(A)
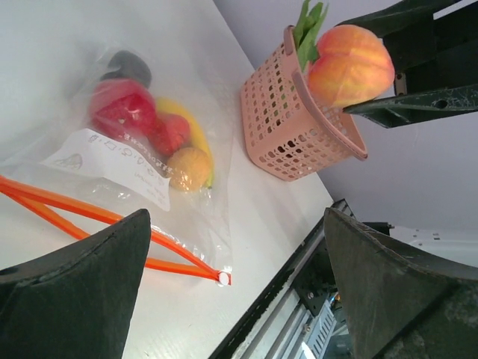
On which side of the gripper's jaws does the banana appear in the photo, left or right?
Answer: Left
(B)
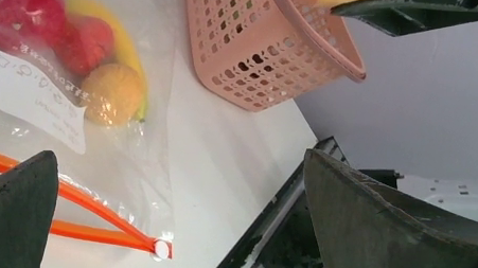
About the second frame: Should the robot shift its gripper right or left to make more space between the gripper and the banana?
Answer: Right
